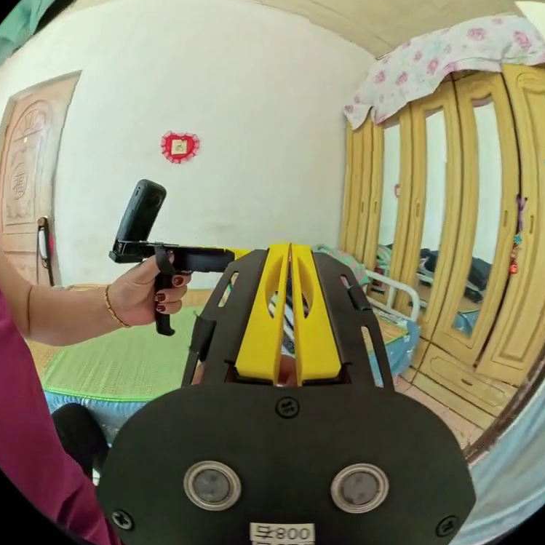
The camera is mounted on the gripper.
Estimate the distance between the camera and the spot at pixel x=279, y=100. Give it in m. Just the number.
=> 1.5
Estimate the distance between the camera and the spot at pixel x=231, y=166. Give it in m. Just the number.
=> 1.6
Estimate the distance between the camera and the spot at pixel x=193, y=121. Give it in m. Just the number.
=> 1.4
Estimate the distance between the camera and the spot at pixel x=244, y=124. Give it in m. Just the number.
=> 1.5
